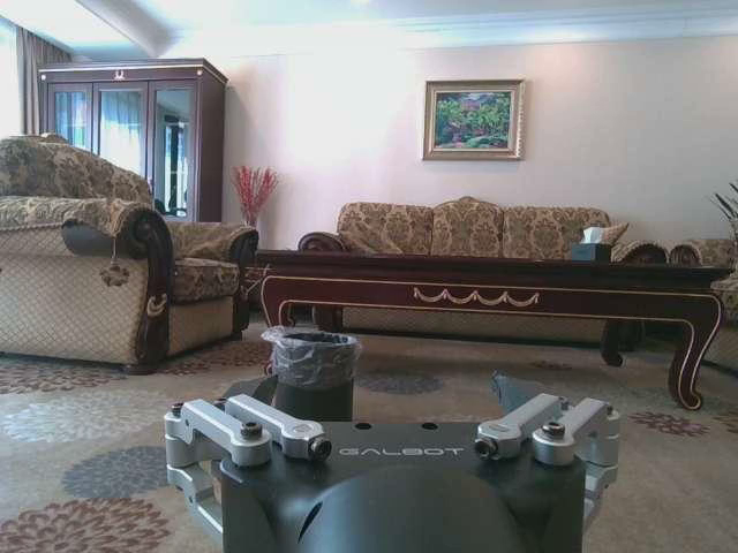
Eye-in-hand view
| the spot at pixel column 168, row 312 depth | 1.88m |
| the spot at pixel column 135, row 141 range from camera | 3.82m |
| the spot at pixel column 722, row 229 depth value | 3.38m |
